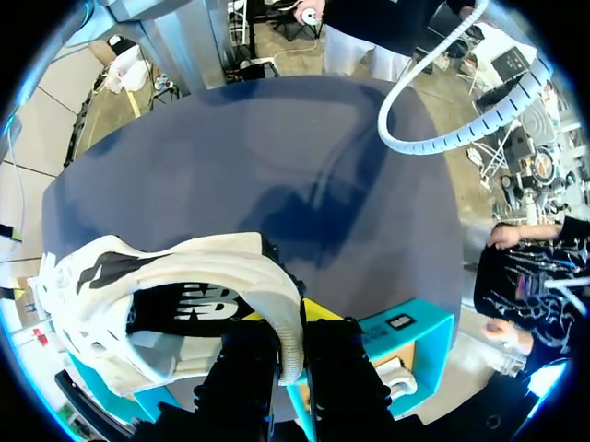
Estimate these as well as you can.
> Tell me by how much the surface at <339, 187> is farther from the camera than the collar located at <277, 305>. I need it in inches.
about 12.7 inches
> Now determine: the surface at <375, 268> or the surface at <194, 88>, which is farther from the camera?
the surface at <194, 88>
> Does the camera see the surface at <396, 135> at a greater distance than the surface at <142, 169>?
yes
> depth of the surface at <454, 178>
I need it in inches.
about 52.8 inches
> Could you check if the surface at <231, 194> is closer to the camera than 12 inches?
no
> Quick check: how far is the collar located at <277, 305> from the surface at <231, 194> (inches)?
about 13.2 inches
